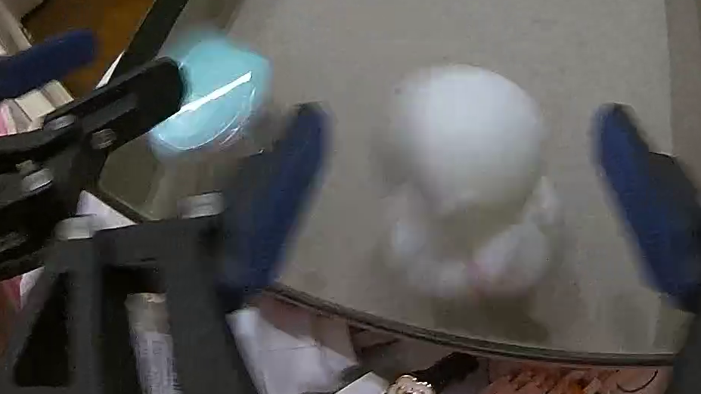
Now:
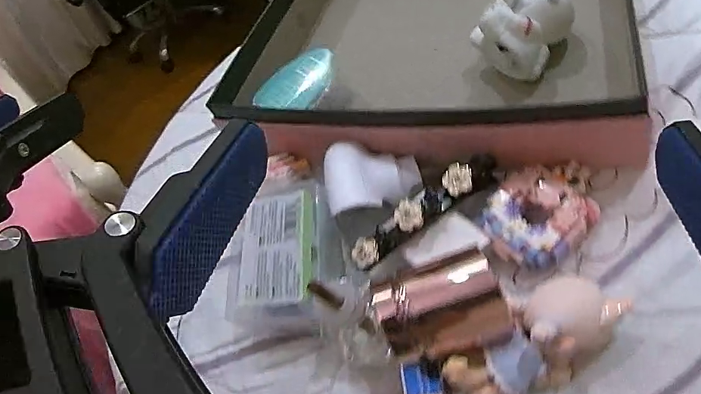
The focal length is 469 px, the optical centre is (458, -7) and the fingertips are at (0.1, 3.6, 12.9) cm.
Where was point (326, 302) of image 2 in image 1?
out of view
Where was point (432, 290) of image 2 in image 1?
out of view
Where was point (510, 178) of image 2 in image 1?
[496, 386]
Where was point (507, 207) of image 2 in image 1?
out of view
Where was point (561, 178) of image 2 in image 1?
out of view
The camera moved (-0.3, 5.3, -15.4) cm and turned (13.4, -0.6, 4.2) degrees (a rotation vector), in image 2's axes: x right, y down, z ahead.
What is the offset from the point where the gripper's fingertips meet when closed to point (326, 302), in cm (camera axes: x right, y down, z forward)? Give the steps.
Match in image 1: out of view, so can't triangulate
Depth ≈ 16.1 cm
Right of the camera ≈ -5.6 cm
Down from the camera ≈ 13.1 cm
From the fingertips = (right, down, depth) - fingertips = (-5.6, 13.1, 16.1) - (0.1, 3.6, 12.9) = (-5.7, 9.5, 3.2) cm
Between the fingers? no
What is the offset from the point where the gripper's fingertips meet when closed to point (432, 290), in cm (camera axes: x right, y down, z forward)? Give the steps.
Match in image 1: out of view, so can't triangulate
Depth ≈ 16.1 cm
Right of the camera ≈ -1.0 cm
Down from the camera ≈ 11.9 cm
From the fingertips = (right, down, depth) - fingertips = (-1.0, 11.9, 16.1) - (0.1, 3.6, 12.9) = (-1.1, 8.3, 3.2) cm
Between the fingers? no
